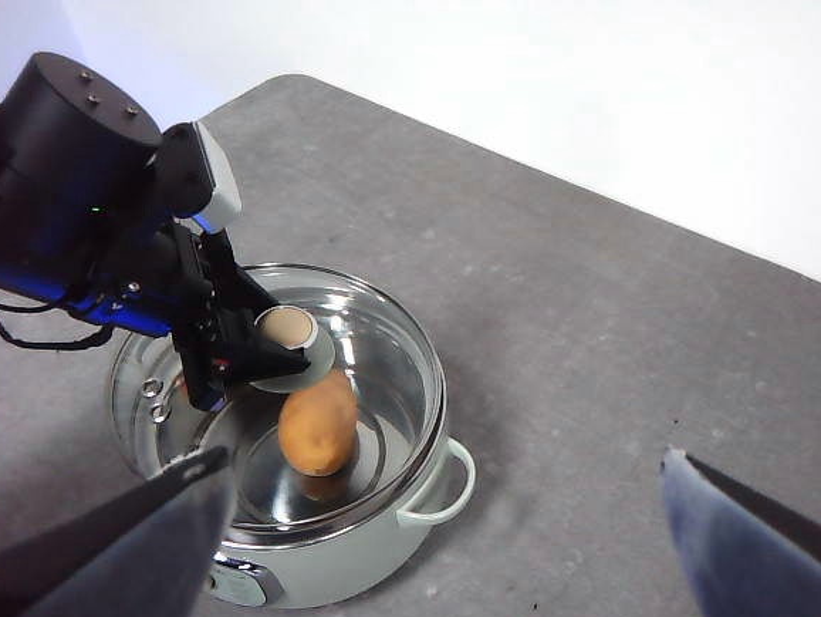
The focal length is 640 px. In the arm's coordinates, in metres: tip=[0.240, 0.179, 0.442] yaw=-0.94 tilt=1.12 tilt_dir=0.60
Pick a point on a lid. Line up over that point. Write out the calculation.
Lid: pixel (385, 354)
Spot straight below the gripper: below the picture
Offset right in the picture ≈ -0.033 m
Offset up in the picture ≈ 0.300 m
Picture right, in the arm's axes = (cos(yaw), sin(yaw)) = (cos(-0.94), sin(-0.94)) = (0.590, -0.808)
Picture up, in the arm's axes = (-sin(yaw), cos(yaw)) = (0.808, 0.590)
Move = offset right × picture right + offset up × picture up = -0.033 × (0.590, -0.808) + 0.300 × (0.808, 0.590) = (0.223, 0.204) m
New position = tip + move = (0.240, 0.179) + (0.223, 0.204) = (0.463, 0.383) m
Distance to move = √(0.223² + 0.204²) = 0.302 m
Lined up to begin with (within 0.02 m)? 0.302 ≥ 0.02, so no
